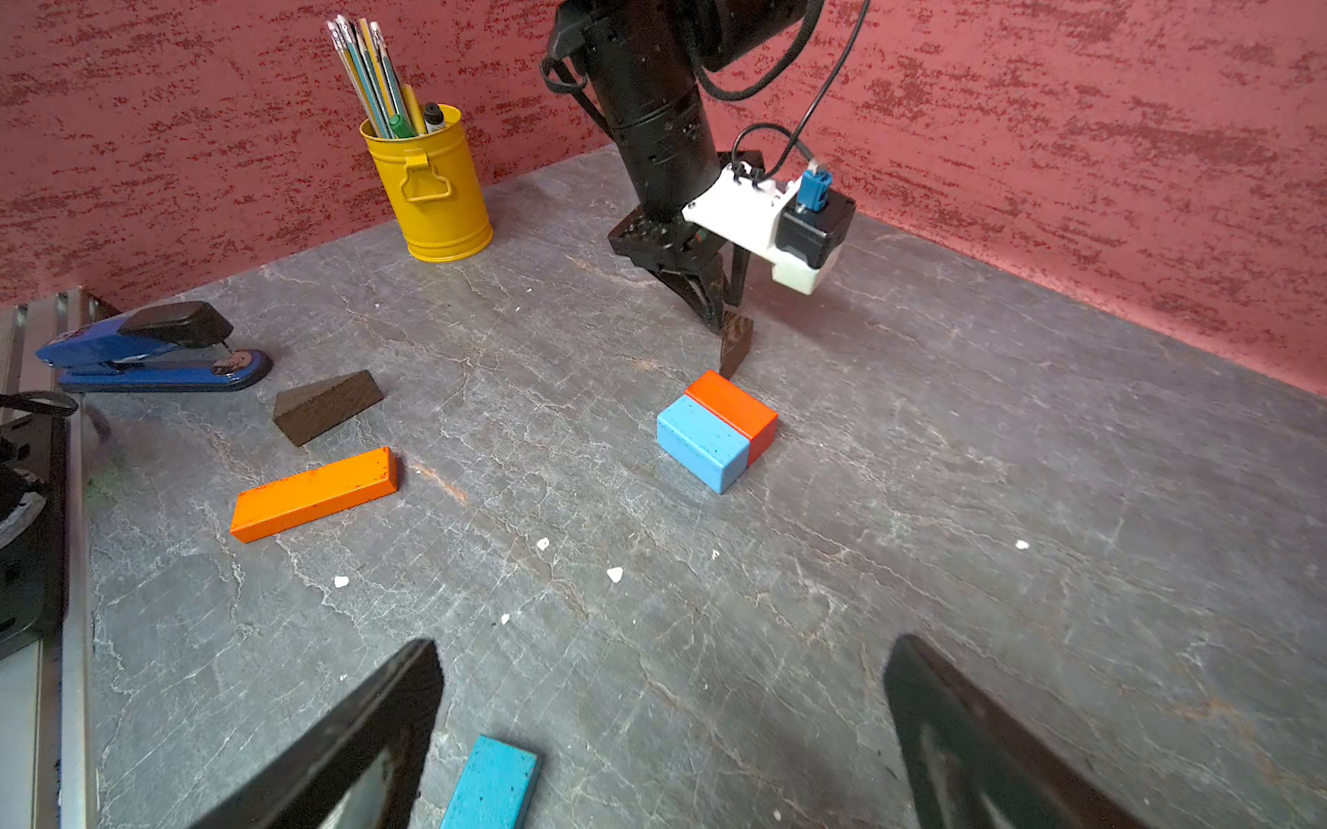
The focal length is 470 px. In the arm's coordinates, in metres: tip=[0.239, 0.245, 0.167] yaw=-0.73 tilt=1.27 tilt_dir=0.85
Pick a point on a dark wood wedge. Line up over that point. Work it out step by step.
Dark wood wedge: at (735, 343)
Going straight down, the gripper lands at: (668, 807)
Error right in the image ~ 0.055 m
Error up in the image ~ 0.255 m
Image right, in the arm's axes = (cos(yaw), sin(yaw)) = (cos(-0.73), sin(-0.73)) = (0.745, -0.667)
Image up, in the arm's axes = (-sin(yaw), cos(yaw)) = (0.667, 0.745)
Move = error right * image right + error up * image up = 0.055 * (0.745, -0.667) + 0.255 * (0.667, 0.745) = (0.211, 0.153) m
New position = tip + move = (0.239, 0.245) + (0.211, 0.153) = (0.450, 0.398) m
Length of the move = sqrt(0.211**2 + 0.153**2) = 0.261 m
Already lined up (within 0.02 m)? 0.261 >= 0.02, so no
